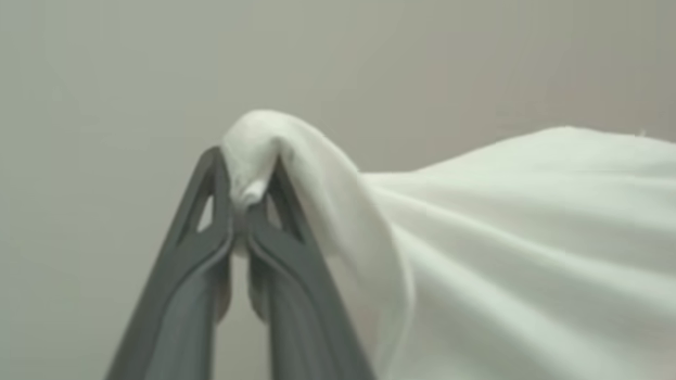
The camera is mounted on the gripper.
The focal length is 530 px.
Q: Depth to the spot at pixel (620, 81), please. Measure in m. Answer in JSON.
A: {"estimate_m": 0.363}
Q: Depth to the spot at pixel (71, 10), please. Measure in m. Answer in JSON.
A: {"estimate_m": 0.264}
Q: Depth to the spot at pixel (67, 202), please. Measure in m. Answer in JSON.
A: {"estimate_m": 0.300}
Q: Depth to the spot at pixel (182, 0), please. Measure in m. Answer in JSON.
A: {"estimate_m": 0.278}
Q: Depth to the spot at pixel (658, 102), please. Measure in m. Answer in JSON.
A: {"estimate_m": 0.377}
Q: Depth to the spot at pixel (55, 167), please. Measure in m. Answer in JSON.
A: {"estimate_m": 0.292}
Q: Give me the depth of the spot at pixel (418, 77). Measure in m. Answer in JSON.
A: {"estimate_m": 0.327}
